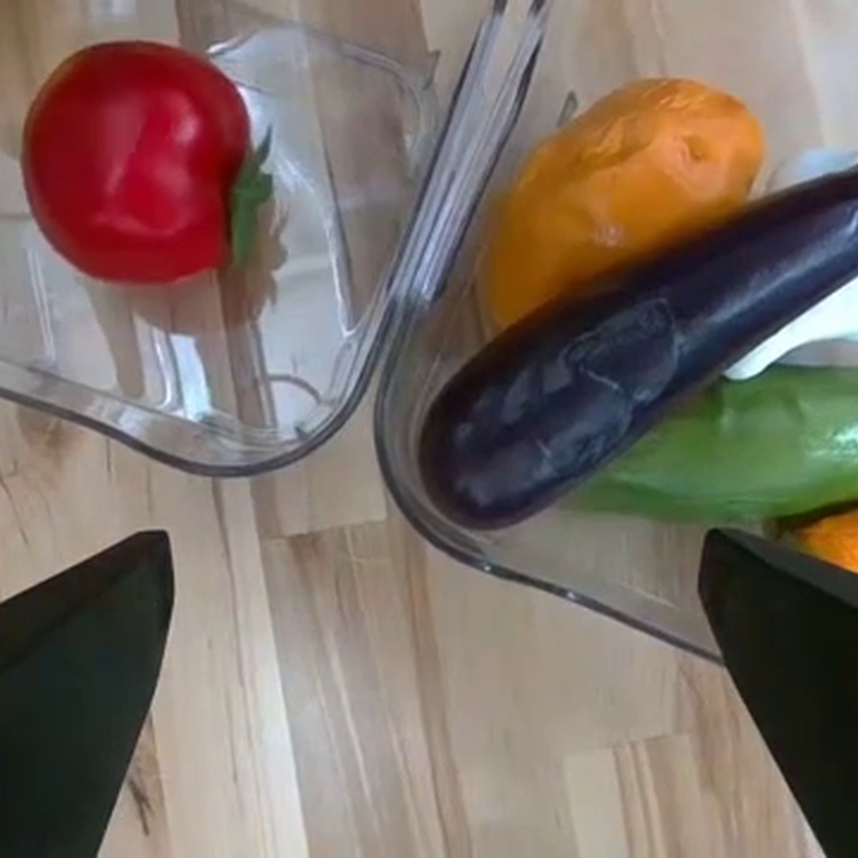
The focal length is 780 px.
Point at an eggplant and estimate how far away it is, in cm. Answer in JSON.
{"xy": [699, 311], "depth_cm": 18.8}
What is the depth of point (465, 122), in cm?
16.7
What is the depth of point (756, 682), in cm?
9.5
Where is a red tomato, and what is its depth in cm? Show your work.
Location: (139, 156)
Opposite edges: (22, 163), (265, 163)
Apparent size = 265 - 22 = 243 px
Actual size ≈ 6.9 cm
Distance from the camera = focal length * actual size / apparent size = 780 * 6.9 / 243 = 22.1 cm
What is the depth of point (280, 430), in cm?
26.6
